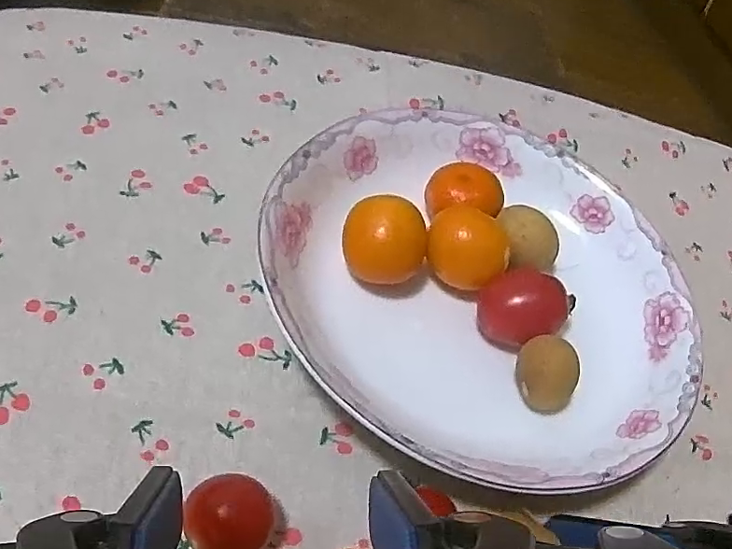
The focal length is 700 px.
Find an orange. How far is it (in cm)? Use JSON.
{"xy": [383, 228], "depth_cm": 26.2}
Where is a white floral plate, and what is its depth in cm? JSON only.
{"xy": [403, 358], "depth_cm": 26.4}
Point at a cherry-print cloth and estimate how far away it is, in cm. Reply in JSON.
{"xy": [14, 307], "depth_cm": 25.3}
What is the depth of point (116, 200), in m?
0.30
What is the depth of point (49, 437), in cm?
22.7
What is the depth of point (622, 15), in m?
1.11
